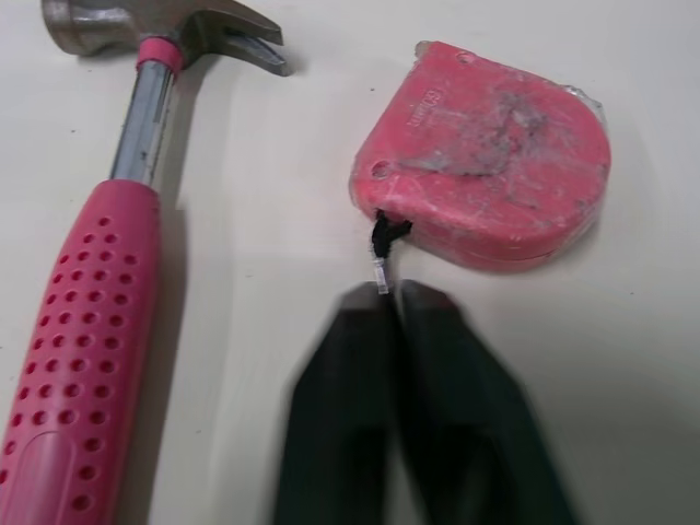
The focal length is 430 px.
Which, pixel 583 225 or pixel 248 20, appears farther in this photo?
pixel 248 20

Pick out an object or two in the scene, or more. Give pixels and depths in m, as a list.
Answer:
- pink tape measure [487,165]: 0.100 m
- hammer [97,318]: 0.086 m

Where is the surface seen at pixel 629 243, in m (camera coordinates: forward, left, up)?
(0.110, -0.071, 0.005)

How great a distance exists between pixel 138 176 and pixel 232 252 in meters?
0.030

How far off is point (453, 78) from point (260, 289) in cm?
7.4

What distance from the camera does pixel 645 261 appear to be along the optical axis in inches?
4.25

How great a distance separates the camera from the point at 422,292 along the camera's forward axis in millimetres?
93

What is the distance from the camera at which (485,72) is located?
11.4cm

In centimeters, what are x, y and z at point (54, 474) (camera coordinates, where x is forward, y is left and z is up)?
(7.3, 5.2, -3.7)

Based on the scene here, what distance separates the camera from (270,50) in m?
0.138

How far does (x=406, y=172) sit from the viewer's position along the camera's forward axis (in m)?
0.099

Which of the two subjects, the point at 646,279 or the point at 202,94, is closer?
the point at 646,279

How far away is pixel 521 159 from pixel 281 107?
2.79 inches

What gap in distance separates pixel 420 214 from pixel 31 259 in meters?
0.092

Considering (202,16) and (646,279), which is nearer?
(646,279)

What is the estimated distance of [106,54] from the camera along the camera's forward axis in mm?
134

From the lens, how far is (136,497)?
3.25 inches

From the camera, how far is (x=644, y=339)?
0.325 ft
